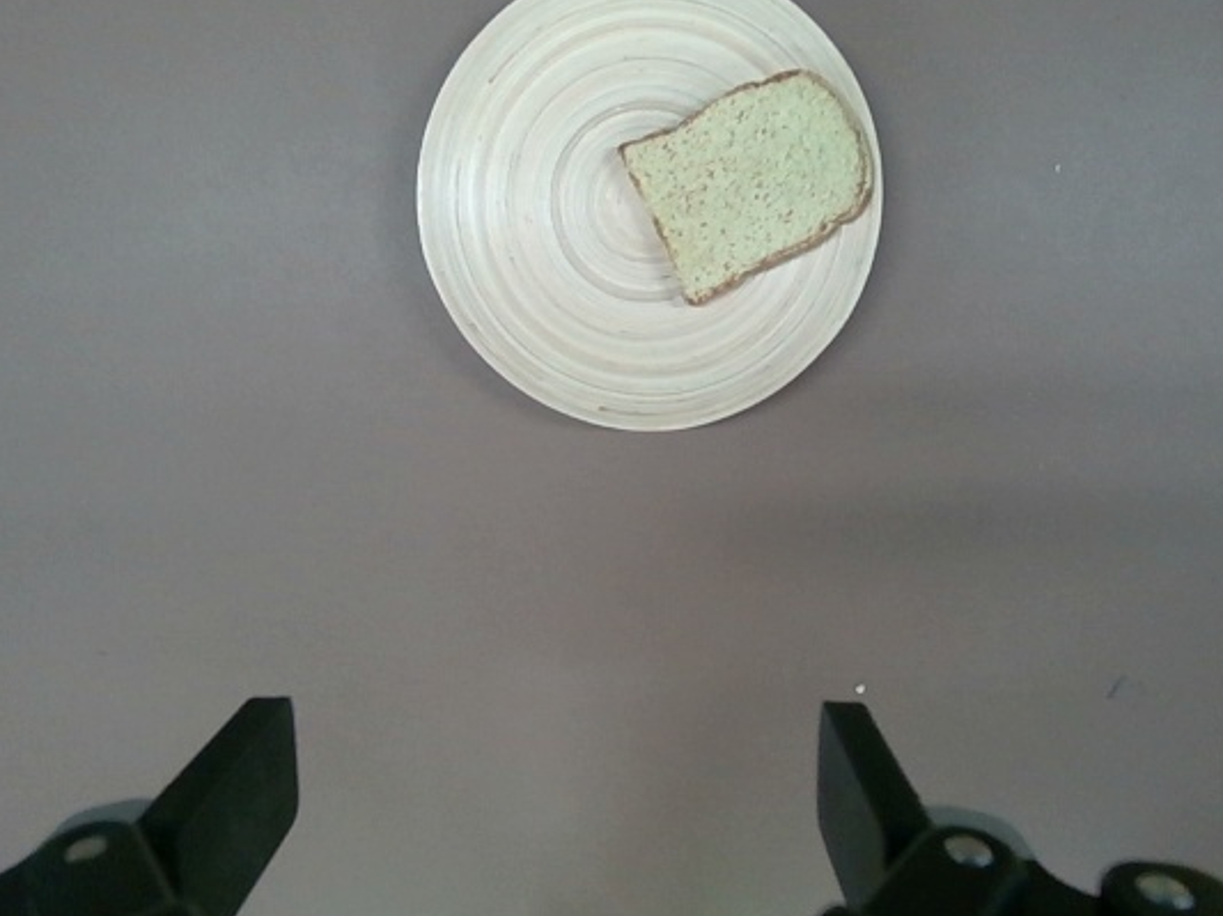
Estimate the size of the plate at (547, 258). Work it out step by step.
Physical size: about 30.2 cm
Opposite edges: (484, 358), (817, 25)
Apparent size = sqrt((817 - 484)^2 + (358 - 25)^2) = 471 px
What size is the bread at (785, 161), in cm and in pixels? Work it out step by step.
Physical size: about 14.2 cm
Opposite edges: (657, 227), (859, 124)
Apparent size = sqrt((859 - 657)^2 + (227 - 124)^2) = 227 px
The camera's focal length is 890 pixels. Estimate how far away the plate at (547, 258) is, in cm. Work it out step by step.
Depth = focal length * physical size / apparent size = 890 * 30.2 / 471 = 57.1 cm
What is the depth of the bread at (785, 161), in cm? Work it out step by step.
Depth = focal length * physical size / apparent size = 890 * 14.2 / 227 = 55.7 cm
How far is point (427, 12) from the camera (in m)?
0.60
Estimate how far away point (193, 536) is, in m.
0.66
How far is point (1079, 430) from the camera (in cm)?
62.7
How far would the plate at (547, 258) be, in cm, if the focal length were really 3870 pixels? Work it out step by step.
Depth = focal length * physical size / apparent size = 3870 * 30.2 / 471 = 248.1 cm
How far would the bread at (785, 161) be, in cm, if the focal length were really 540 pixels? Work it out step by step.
Depth = focal length * physical size / apparent size = 540 * 14.2 / 227 = 33.8 cm
